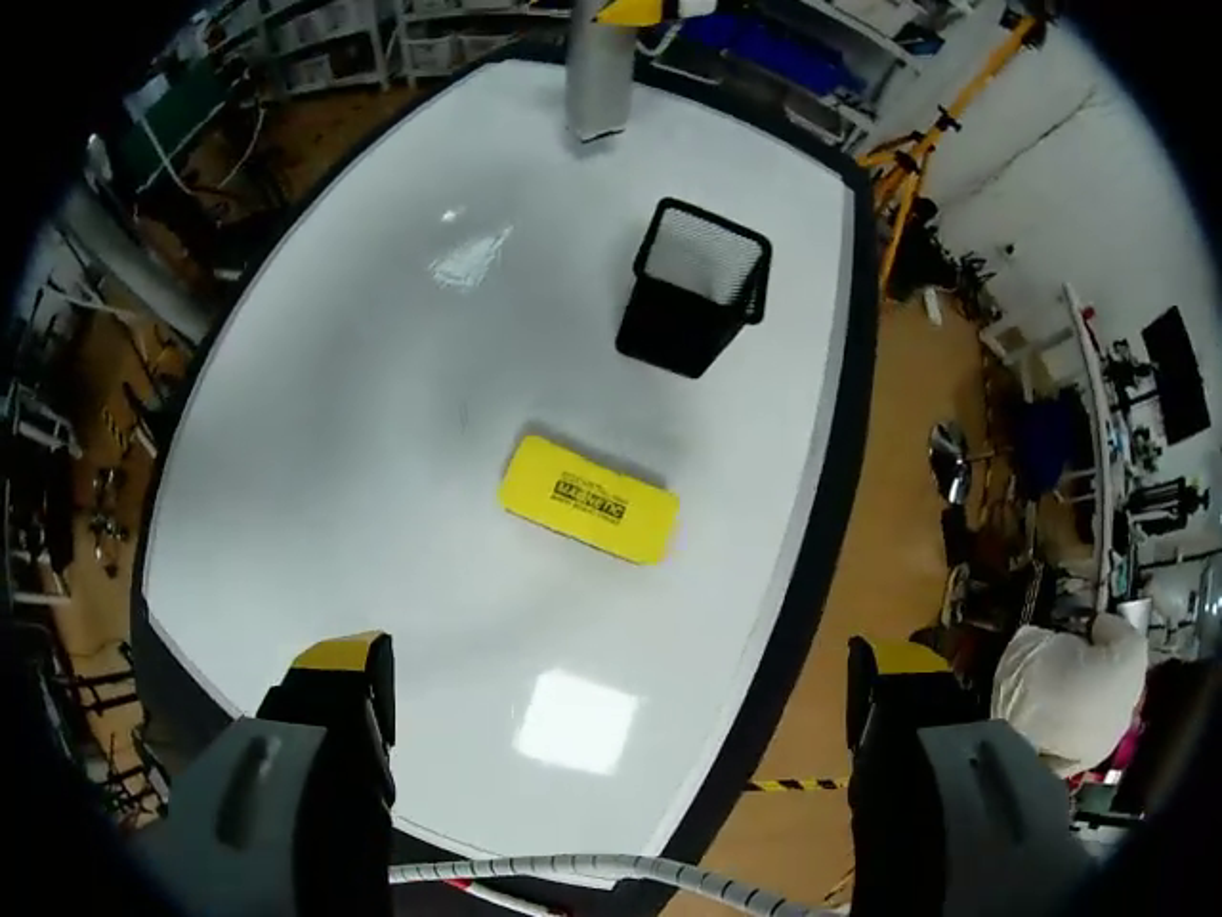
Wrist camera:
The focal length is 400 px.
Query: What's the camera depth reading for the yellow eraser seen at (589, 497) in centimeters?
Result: 24.6 cm
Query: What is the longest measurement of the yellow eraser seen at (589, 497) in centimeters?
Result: 11.3 cm
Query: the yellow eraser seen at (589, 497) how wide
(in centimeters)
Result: 4.7 cm
